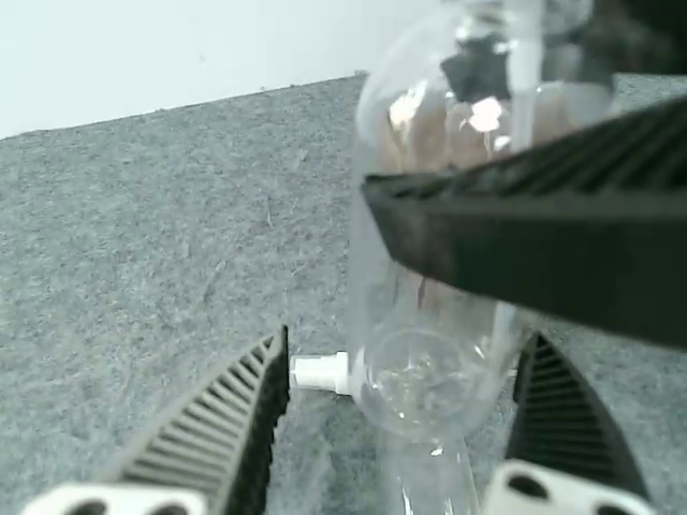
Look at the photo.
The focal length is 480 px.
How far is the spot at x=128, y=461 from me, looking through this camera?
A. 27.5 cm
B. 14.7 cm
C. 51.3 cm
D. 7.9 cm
D. 7.9 cm

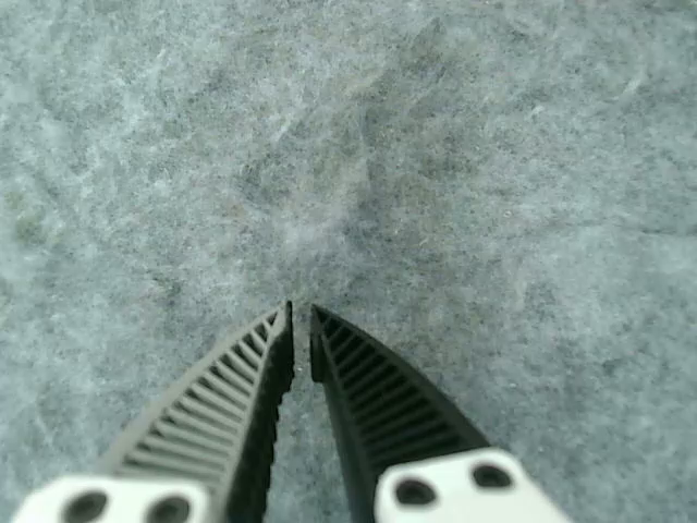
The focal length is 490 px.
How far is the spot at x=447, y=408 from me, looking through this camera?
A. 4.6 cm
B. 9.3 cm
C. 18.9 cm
B. 9.3 cm

